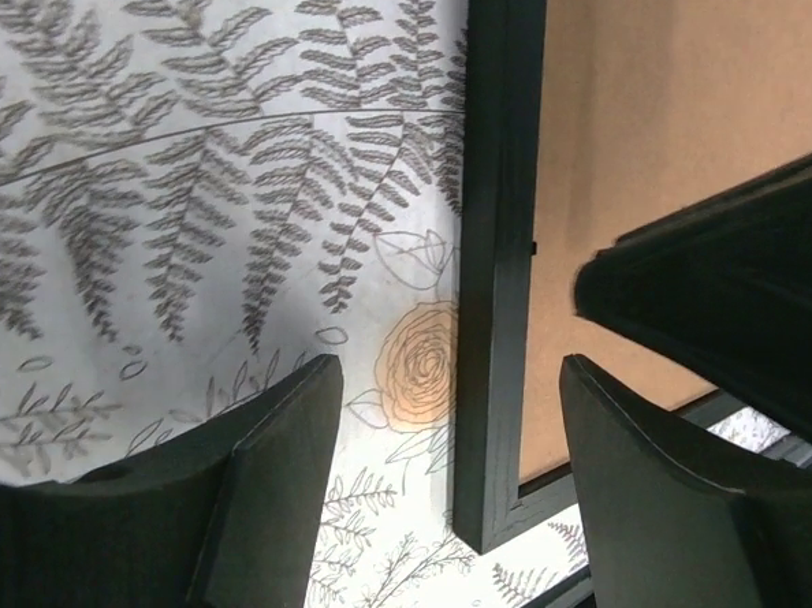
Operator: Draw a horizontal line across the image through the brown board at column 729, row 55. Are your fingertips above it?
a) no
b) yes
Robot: a
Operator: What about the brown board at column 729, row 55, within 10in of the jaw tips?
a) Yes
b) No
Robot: a
